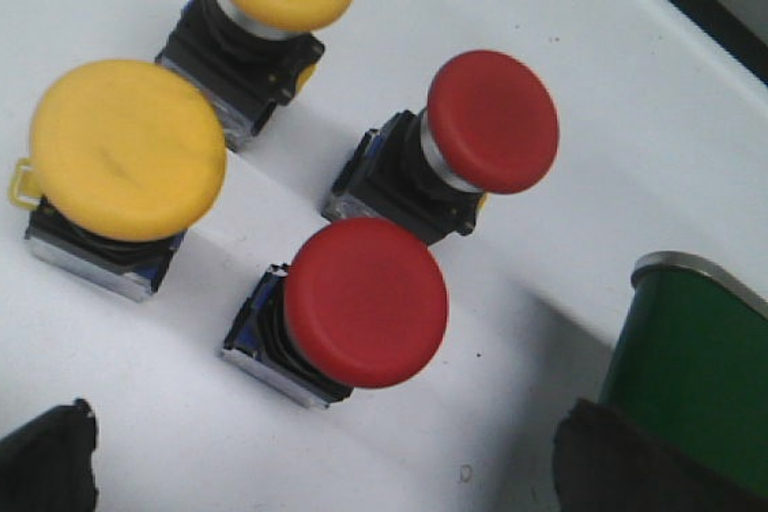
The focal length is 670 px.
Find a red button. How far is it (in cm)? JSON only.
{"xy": [364, 286], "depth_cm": 14.5}
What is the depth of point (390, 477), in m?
0.220
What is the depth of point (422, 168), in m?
0.182
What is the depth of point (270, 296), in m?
0.180
